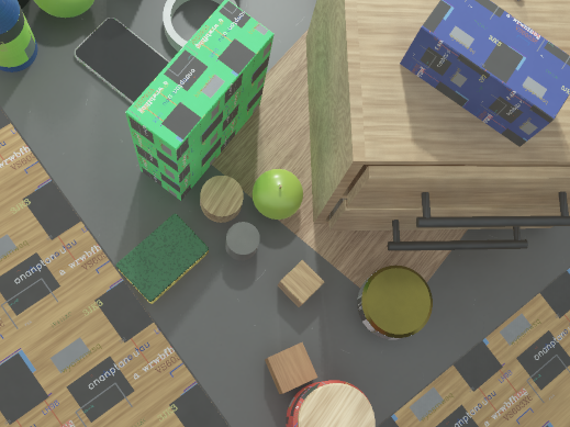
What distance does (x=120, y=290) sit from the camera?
1732mm

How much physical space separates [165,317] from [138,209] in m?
0.132

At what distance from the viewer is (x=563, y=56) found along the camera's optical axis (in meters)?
0.668

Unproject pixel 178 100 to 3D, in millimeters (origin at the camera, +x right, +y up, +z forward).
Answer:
(-102, 109, 769)

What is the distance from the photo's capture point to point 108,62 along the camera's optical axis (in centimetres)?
97.6

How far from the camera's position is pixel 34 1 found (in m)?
0.959

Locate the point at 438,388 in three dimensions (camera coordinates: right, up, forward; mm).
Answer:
(341, -387, 1752)

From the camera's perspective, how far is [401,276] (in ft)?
3.033

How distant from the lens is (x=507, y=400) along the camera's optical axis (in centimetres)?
176.1

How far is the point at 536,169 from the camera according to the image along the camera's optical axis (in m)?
0.739

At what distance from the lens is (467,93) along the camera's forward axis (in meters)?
0.705

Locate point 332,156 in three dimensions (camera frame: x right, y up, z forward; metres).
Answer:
(0.049, 0.059, 0.821)

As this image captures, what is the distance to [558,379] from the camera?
5.850ft

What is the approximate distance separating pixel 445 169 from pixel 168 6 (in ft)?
1.450
